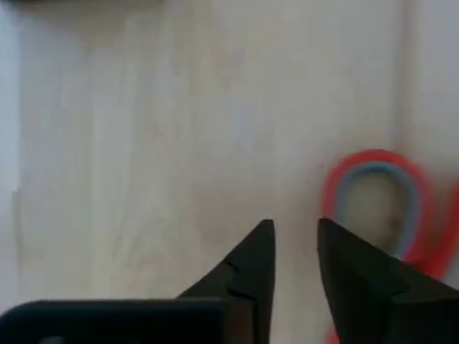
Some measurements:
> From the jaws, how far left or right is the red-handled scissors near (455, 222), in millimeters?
65 mm right
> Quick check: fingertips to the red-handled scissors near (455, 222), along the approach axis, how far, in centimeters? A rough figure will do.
~1 cm
